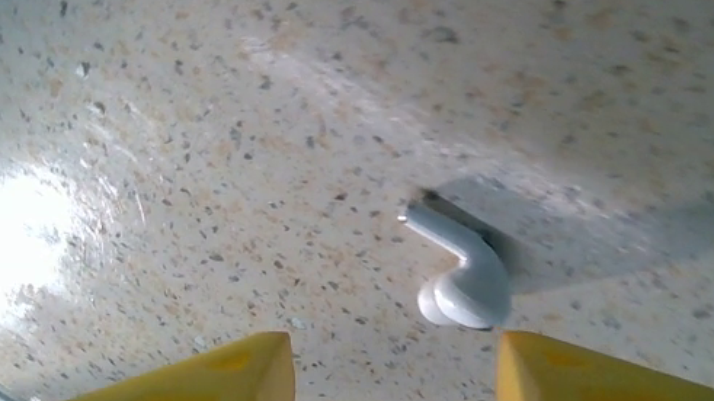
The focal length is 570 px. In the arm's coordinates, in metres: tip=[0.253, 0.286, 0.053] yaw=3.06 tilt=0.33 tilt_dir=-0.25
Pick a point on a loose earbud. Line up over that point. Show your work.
Loose earbud: pixel (461, 281)
Spot straight below the gripper: (449, 238)
Gap right in the picture: about 0.004 m
Gap up in the picture: about -0.009 m
Picture right, in the arm's axes = (cos(yaw), sin(yaw)) = (cos(3.06), sin(3.06)) = (-0.997, 0.082)
Picture up, in the arm's axes = (-sin(yaw), cos(yaw)) = (-0.082, -0.997)
Move = gap right * picture right + gap up * picture up = 0.004 * (-0.997, 0.082) + (-0.009) * (-0.082, -0.997) = (-0.003, 0.009) m
New position = tip + move = (0.253, 0.286) + (-0.003, 0.009) = (0.250, 0.295) m
Length of the move = sqrt((-0.003)^2 + 0.009^2) = 0.009 m
Already lined up (within 0.02 m)? 0.009 < 0.02, so yes
